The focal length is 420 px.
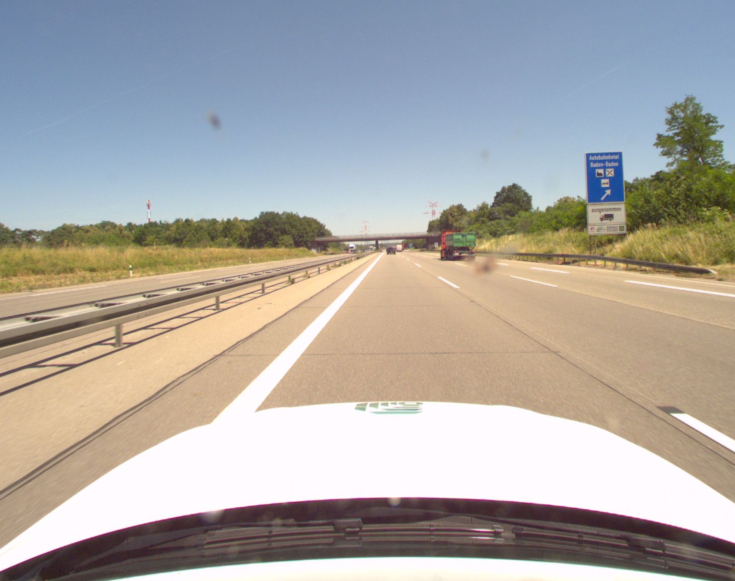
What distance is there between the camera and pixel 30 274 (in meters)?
30.2

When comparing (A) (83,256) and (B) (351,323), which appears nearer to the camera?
(B) (351,323)

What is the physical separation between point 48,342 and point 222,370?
204cm

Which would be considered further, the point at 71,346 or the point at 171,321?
the point at 171,321

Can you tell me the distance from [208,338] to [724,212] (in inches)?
1143

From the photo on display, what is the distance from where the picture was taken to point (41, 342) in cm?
517

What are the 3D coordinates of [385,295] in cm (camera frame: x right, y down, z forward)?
(61, 13, 1332)

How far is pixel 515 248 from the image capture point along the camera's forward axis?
176ft

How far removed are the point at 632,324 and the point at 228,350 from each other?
7.25 meters

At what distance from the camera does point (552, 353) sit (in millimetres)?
5973

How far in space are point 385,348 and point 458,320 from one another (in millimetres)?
2712

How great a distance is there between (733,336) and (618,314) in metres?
2.31

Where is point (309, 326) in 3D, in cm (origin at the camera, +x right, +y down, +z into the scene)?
(-112, 66, 841)

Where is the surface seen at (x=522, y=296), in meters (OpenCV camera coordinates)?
(4.67, 0.16, 12.43)

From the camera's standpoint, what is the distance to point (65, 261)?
3392 centimetres

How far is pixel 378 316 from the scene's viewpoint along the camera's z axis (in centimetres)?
937

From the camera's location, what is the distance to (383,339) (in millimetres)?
7016

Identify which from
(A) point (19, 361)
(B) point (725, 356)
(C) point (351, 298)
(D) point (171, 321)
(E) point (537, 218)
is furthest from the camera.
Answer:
(E) point (537, 218)

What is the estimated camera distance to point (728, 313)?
8.84 metres

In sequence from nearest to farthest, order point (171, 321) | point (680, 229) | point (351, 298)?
point (171, 321), point (351, 298), point (680, 229)

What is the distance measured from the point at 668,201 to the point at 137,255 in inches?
1944

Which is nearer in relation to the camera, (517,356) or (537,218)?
(517,356)

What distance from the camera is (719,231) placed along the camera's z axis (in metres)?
21.5
